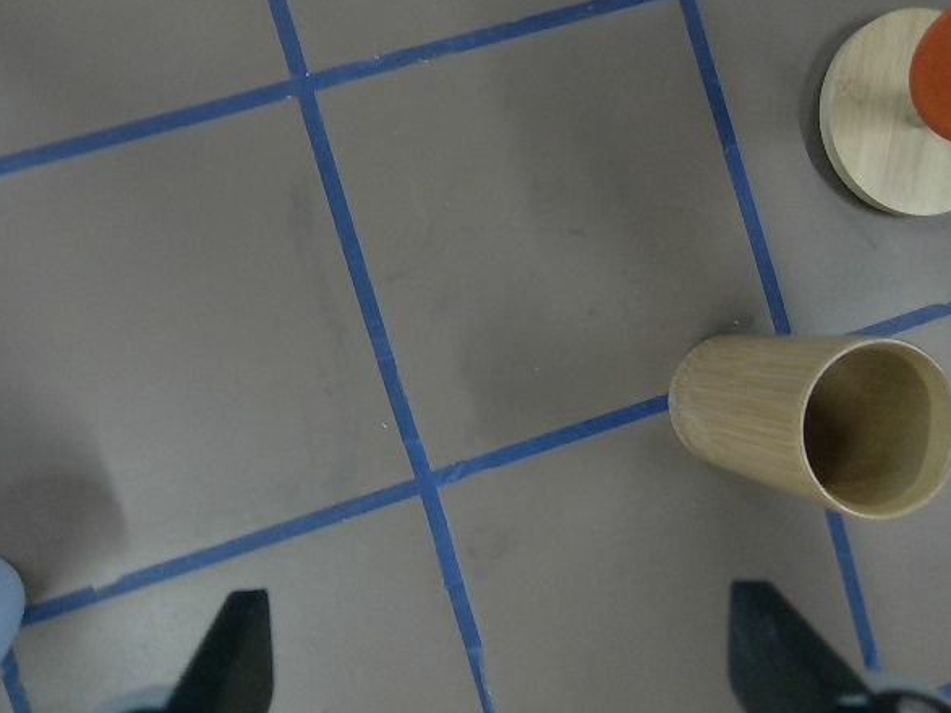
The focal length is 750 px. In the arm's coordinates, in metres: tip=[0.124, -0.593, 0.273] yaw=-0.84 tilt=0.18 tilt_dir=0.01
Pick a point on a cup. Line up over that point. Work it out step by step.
Cup: pixel (841, 422)
Where the gripper would land: (404, 444)
Gap right in the image ≈ 0.233 m
Gap up in the image ≈ 0.010 m
Image right, in the arm's axes = (cos(yaw), sin(yaw)) = (cos(-0.84), sin(-0.84)) = (0.667, -0.745)
Image up, in the arm's axes = (-sin(yaw), cos(yaw)) = (0.745, 0.667)
Move = gap right × image right + gap up × image up = 0.233 × (0.667, -0.745) + 0.010 × (0.745, 0.667) = (0.163, -0.167) m
Goal = tip + move = (0.124, -0.593) + (0.163, -0.167) = (0.287, -0.760) m
Distance to move = √(0.163² + (-0.167)²) = 0.233 m
Lined up before the move (within 0.02 m)? 0.233 ≥ 0.02, so no
